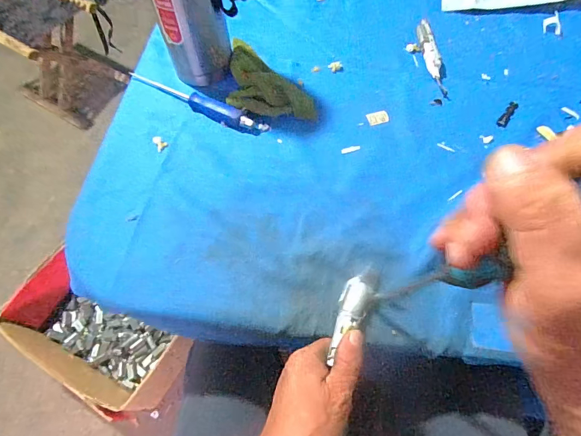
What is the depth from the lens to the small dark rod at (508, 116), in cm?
45.9
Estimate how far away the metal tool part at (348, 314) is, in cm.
34.2
